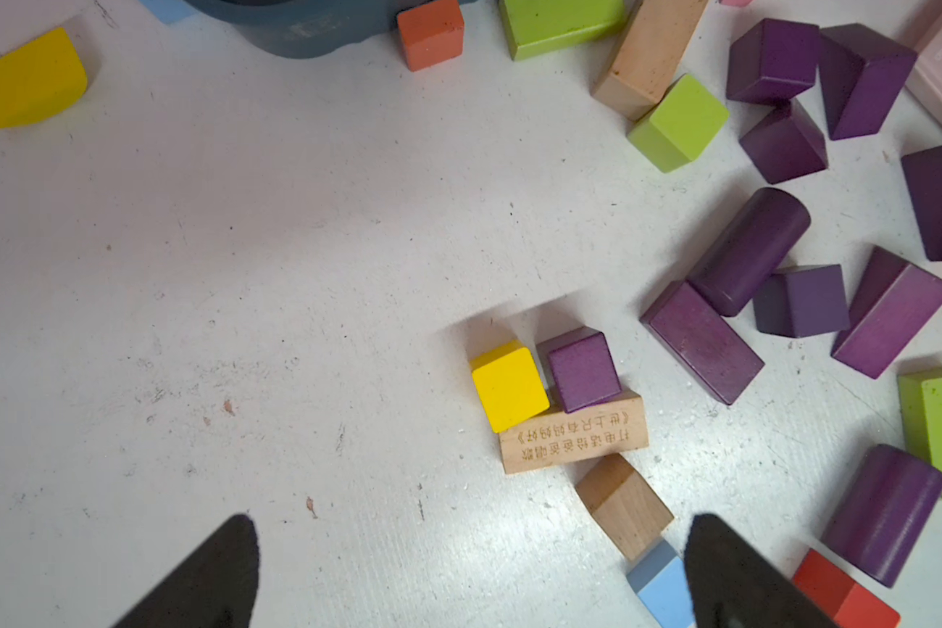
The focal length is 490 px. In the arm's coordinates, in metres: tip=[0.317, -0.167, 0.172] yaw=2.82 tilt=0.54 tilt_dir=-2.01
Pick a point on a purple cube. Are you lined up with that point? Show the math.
Purple cube: at (584, 370)
Spot straight below the gripper: (449, 396)
Gap right in the image ≈ 0.061 m
Gap up in the image ≈ 0.015 m
Image right, in the arm's axes = (cos(yaw), sin(yaw)) = (cos(2.82), sin(2.82)) = (-0.949, 0.316)
Image up, in the arm's axes = (-sin(yaw), cos(yaw)) = (-0.316, -0.949)
Move = gap right · image right + gap up · image up = 0.061 · (-0.949, 0.316) + 0.015 · (-0.316, -0.949) = (-0.063, 0.005) m
Target = tip + move = (0.317, -0.167) + (-0.063, 0.005) = (0.254, -0.162) m
Distance to move = √((-0.063)² + 0.005²) = 0.063 m
Lined up (within 0.02 m)? 0.063 ≥ 0.02, so no
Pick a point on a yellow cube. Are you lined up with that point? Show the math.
Yellow cube: at (510, 386)
Spot straight below the gripper: (449, 396)
Gap right in the image ≈ 0.027 m
Gap up in the image ≈ 0.008 m
Image right, in the arm's axes = (cos(yaw), sin(yaw)) = (cos(2.82), sin(2.82)) = (-0.949, 0.316)
Image up, in the arm's axes = (-sin(yaw), cos(yaw)) = (-0.316, -0.949)
Move = gap right · image right + gap up · image up = 0.027 · (-0.949, 0.316) + 0.008 · (-0.316, -0.949) = (-0.028, 0.001) m
Target = tip + move = (0.317, -0.167) + (-0.028, 0.001) = (0.289, -0.166) m
Distance to move = √((-0.028)² + 0.001²) = 0.028 m
Lined up (within 0.02 m)? 0.028 ≥ 0.02, so no
